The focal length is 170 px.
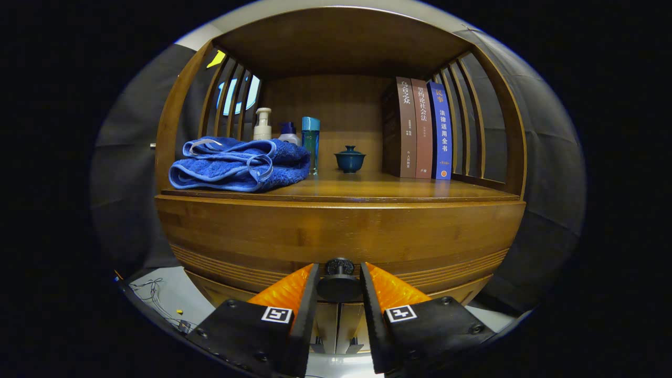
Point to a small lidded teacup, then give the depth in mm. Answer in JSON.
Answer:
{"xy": [350, 159], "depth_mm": 366}

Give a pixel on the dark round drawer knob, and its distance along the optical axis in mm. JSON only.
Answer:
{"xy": [338, 283], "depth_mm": 115}

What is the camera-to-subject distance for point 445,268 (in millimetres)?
149

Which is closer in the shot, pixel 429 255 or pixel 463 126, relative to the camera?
pixel 429 255

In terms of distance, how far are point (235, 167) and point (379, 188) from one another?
16.3cm

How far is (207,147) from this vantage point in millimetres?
175

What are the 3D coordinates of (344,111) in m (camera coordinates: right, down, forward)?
(0.011, -0.282, 0.442)

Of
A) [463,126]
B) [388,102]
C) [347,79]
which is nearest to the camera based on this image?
[463,126]

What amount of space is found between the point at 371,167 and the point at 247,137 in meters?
0.370

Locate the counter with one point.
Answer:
(378, 190)

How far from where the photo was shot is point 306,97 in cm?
42.9

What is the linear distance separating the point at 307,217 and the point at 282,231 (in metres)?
0.028

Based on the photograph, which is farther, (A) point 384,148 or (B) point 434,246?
(A) point 384,148

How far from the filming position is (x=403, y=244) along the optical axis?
0.140 m

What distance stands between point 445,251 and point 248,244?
0.197 m

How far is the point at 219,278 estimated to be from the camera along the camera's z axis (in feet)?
0.497

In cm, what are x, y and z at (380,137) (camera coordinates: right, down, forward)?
(11.5, -19.4, 46.0)

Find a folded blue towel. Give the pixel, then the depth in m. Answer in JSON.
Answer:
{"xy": [239, 164], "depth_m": 0.160}

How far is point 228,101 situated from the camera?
277 millimetres

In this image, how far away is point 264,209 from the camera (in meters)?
0.135

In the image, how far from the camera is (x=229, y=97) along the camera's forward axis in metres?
0.277
